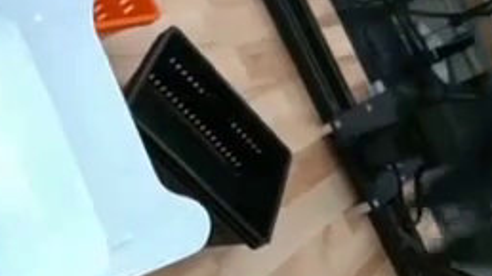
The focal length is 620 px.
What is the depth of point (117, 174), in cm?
37.2
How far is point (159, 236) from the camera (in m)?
0.36
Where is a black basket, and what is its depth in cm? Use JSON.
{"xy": [210, 139], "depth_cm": 54.6}
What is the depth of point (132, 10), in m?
0.47
